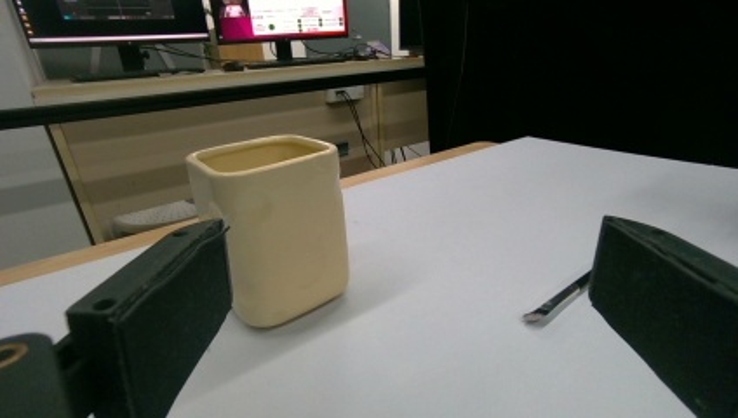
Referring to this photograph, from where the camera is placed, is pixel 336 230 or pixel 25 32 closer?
pixel 336 230

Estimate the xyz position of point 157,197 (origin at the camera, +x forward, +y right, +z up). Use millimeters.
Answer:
(1348, -760, 41)

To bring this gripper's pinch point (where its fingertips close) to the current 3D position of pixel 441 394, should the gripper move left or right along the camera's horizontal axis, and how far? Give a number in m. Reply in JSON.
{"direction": "right", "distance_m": 0.028}

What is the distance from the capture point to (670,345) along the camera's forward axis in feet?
0.221

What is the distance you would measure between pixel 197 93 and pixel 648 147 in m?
1.314

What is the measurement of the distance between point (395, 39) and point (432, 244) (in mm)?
2531

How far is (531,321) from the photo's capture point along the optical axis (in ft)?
0.794

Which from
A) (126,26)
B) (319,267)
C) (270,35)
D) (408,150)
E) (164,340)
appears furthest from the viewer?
(408,150)

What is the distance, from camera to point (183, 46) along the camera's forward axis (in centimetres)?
169.8

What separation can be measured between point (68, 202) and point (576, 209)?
138.6 centimetres

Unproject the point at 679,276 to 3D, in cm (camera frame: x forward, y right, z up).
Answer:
(6.5, 5.4, -1.2)

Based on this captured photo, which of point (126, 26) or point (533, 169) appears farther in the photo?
point (126, 26)

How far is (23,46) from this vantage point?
47.46 inches

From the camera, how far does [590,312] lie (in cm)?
24.6

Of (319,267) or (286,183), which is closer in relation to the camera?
(286,183)

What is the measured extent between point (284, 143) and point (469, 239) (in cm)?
18.7

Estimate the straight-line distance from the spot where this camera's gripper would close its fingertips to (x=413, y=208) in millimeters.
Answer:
316

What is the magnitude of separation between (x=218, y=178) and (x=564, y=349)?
0.220 m

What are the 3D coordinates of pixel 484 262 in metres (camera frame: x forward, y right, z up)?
(0.311, 0.095, -0.044)

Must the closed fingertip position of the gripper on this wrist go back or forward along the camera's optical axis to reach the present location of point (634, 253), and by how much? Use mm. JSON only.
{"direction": "back", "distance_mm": 39}

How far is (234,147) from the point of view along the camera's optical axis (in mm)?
271

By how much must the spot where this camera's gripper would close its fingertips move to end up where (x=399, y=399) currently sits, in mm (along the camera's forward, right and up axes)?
(81, 6, -91)

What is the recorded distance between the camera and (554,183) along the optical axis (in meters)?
0.471

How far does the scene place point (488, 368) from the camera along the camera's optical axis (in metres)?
0.210

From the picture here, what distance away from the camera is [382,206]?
1.442 feet

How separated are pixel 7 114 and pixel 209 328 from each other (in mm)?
1067

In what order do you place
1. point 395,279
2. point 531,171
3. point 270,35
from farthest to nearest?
point 270,35, point 531,171, point 395,279
